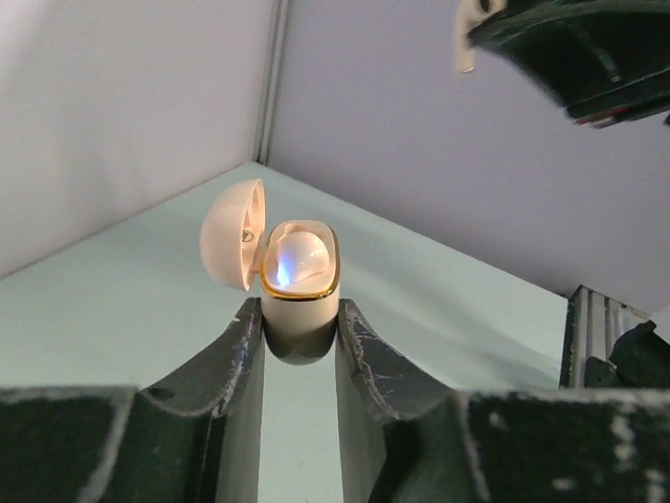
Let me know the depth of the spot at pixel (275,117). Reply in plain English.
Somewhere near 1013 mm.
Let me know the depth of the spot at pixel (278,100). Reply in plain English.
Somewhere near 990 mm.
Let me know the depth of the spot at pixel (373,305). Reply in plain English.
Somewhere near 698 mm.
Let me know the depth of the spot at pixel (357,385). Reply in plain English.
Somewhere near 86 mm.
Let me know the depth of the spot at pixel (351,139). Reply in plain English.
Somewhere near 956 mm.
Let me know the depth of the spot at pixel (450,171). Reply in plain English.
Somewhere near 893 mm.
